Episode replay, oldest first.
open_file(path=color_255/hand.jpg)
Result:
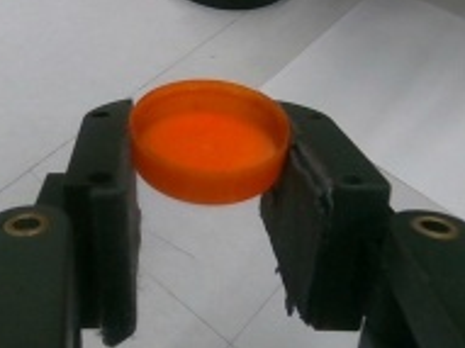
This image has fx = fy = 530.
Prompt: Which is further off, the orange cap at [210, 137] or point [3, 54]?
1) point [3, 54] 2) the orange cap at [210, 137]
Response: 1

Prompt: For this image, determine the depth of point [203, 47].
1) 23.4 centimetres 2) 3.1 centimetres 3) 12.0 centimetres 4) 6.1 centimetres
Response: 1

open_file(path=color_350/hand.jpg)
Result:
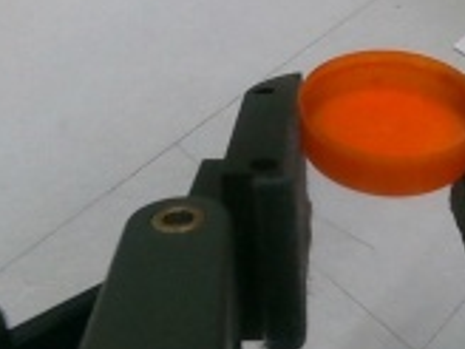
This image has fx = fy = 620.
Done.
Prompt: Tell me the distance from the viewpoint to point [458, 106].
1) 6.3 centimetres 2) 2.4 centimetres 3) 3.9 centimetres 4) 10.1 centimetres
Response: 4

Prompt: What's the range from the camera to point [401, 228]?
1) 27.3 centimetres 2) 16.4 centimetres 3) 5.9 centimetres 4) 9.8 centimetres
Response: 2

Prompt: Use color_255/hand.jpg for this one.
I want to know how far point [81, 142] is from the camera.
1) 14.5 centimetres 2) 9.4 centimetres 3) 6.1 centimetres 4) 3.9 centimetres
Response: 2

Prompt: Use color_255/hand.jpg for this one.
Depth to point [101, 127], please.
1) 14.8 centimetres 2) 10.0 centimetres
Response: 2

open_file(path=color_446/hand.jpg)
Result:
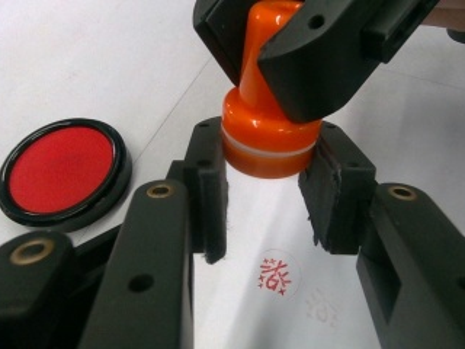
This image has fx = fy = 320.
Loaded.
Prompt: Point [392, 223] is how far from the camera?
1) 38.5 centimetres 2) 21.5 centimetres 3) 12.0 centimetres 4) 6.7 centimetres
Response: 4

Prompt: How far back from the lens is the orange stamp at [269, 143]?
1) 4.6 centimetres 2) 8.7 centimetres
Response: 2

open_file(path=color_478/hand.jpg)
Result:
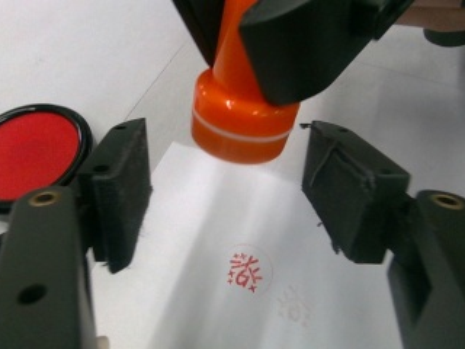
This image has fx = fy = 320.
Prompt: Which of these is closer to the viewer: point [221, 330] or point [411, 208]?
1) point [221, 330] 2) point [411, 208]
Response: 2

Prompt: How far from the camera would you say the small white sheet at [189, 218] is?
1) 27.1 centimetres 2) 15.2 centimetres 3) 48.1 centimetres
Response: 2

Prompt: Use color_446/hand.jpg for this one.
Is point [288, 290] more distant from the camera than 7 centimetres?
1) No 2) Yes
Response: 2

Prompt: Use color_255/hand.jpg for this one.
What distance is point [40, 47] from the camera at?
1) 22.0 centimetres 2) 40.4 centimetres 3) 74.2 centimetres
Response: 1

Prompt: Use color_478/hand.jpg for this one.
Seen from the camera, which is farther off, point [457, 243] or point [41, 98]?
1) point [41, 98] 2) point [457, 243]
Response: 1

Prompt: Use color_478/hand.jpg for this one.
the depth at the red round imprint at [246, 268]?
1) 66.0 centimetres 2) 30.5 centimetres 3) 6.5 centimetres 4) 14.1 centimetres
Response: 4

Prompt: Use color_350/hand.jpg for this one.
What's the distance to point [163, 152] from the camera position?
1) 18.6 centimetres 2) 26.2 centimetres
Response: 1

